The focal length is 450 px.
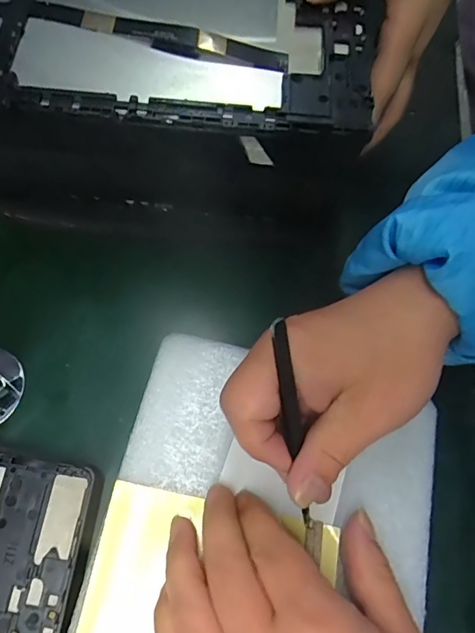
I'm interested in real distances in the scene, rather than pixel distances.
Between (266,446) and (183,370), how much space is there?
85 millimetres

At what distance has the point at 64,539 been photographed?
8.10 inches

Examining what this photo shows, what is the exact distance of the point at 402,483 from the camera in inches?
9.87

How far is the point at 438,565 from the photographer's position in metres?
0.245

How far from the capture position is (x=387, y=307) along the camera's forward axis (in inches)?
8.52

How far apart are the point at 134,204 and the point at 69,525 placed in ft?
0.646

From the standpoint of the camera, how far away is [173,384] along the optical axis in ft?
0.857

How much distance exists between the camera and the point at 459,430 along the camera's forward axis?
0.266 meters

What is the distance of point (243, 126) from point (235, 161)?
0.082 feet

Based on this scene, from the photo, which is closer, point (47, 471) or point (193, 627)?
point (193, 627)

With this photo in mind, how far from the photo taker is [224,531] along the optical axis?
205mm

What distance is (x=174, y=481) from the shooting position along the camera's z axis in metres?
0.237

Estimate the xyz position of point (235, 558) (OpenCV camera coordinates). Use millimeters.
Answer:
(-1, 109, 194)

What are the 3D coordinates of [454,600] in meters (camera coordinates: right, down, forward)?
(0.112, 0.149, 0.236)

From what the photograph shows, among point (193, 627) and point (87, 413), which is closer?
point (193, 627)

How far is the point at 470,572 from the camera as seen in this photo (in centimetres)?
24.2

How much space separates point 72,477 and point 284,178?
0.648 ft

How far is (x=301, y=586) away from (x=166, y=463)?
0.095 metres

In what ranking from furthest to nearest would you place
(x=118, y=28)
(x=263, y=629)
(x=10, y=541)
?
1. (x=118, y=28)
2. (x=10, y=541)
3. (x=263, y=629)

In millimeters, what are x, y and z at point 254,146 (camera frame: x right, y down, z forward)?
(7, -86, 235)

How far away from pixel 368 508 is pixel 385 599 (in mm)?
48

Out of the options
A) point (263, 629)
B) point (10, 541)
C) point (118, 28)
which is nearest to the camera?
point (263, 629)
